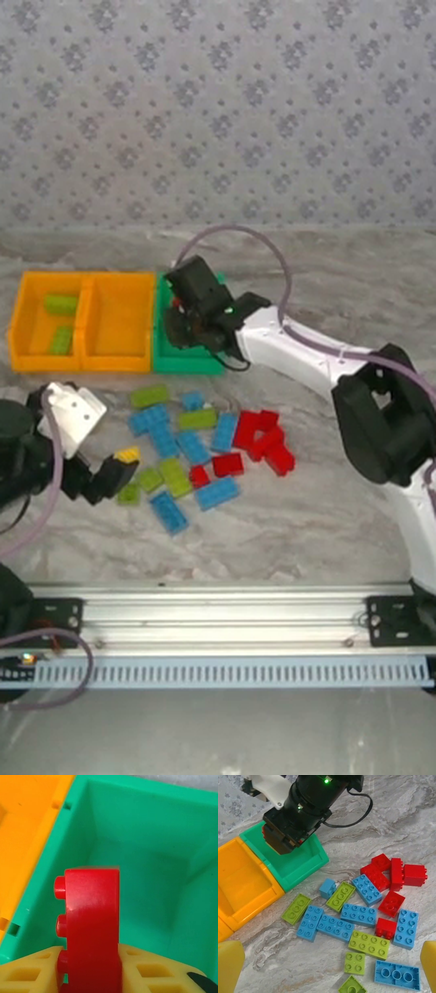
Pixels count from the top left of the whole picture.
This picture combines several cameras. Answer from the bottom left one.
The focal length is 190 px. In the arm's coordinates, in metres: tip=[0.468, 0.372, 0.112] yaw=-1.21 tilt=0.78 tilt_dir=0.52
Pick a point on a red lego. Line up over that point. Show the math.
Red lego: at (93, 926)
Going straight down, the gripper lands at: (88, 953)
Error right in the picture ≈ 0.006 m
Error up in the picture ≈ 0.011 m
Picture right, in the arm's axes = (cos(yaw), sin(yaw)) = (cos(-1.21), sin(-1.21)) = (0.353, -0.936)
Picture up, in the arm's axes = (-sin(yaw), cos(yaw)) = (0.936, 0.353)
Move = error right · picture right + error up · picture up = 0.006 · (0.353, -0.936) + 0.011 · (0.936, 0.353) = (0.012, -0.002) m
New position = tip + move = (0.468, 0.372) + (0.012, -0.002) = (0.480, 0.370) m
Distance to move = √(0.012² + (-0.002)²) = 0.012 m
Lined up before moving (within 0.02 m)? 0.012 < 0.02, so yes
